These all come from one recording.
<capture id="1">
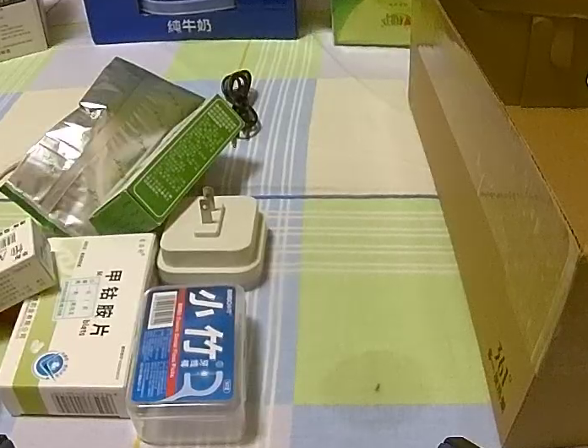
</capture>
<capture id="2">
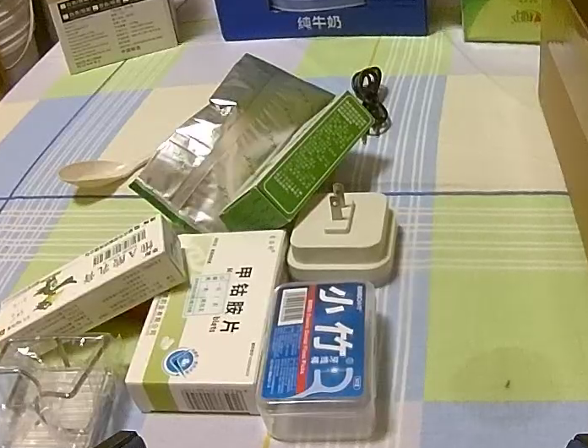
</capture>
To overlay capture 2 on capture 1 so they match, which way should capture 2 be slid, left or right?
left
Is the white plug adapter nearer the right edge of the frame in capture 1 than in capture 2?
no
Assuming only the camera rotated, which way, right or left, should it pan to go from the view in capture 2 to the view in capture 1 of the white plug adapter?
right
